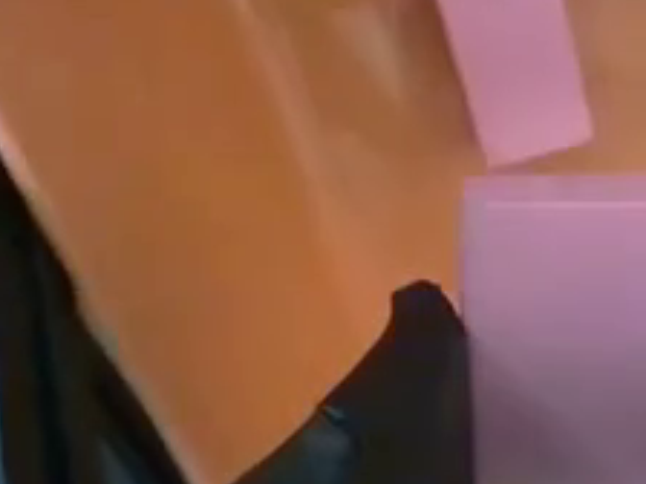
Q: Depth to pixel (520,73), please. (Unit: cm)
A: I'd estimate 18cm.
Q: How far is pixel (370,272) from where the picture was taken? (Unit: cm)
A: About 22cm from the camera.
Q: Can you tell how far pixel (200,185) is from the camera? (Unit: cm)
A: Maybe 17cm.
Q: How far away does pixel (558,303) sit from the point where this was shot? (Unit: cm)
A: The camera is 9cm from pixel (558,303).
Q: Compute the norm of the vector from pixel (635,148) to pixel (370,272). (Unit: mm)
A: About 67mm, straight-line.
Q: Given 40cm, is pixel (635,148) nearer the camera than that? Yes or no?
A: yes
